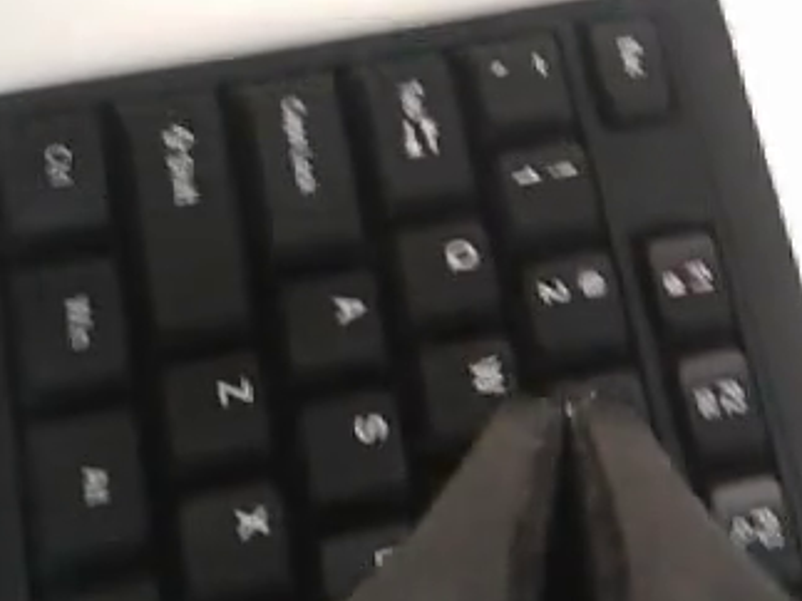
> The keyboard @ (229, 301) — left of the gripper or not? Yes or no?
Yes
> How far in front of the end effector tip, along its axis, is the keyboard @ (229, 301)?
7.2 cm
